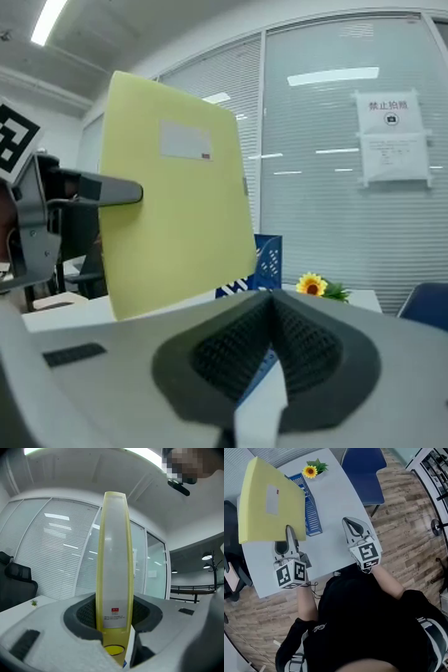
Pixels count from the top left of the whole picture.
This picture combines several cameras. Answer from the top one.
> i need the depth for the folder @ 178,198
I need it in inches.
10.2in
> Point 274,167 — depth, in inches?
36.0in
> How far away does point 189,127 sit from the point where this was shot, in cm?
26.9cm
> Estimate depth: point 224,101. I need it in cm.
108.6cm
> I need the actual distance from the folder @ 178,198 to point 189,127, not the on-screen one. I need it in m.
0.112m
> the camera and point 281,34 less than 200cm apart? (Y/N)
Y
